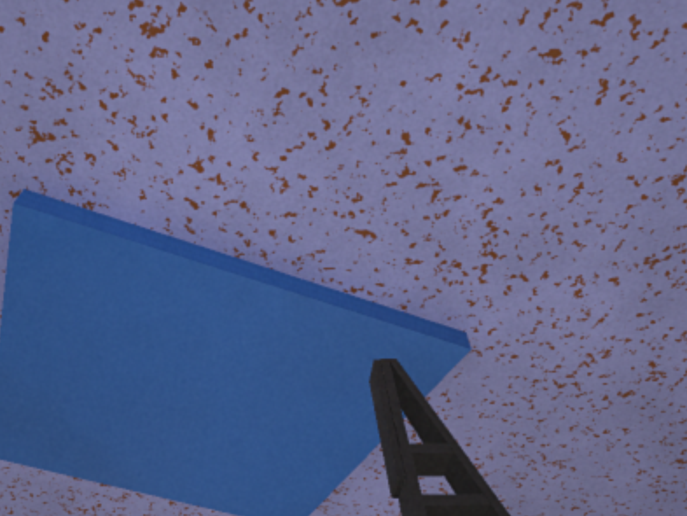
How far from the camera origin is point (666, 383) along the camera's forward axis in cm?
15.3

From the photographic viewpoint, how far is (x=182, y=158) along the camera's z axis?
0.325 feet

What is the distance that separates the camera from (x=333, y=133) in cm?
9.8

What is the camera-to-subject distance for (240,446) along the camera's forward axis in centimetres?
15.7

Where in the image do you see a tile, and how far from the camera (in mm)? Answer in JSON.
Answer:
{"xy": [189, 366], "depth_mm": 132}

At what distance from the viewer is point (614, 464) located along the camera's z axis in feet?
0.588

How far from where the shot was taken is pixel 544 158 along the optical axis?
0.105m

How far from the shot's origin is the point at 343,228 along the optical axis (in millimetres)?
113

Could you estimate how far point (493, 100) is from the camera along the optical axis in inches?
3.80
